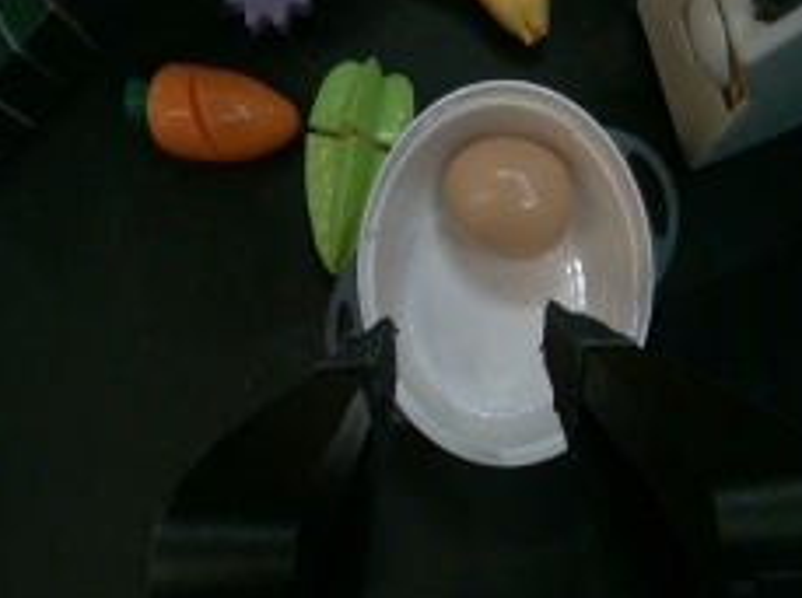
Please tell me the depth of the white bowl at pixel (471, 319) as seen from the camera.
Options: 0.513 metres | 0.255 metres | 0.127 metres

0.255 metres

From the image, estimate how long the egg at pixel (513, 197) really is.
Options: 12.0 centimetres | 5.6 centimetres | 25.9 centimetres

5.6 centimetres

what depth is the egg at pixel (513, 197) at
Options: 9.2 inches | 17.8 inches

9.2 inches

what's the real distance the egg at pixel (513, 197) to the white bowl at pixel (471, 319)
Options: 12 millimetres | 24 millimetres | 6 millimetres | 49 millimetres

49 millimetres

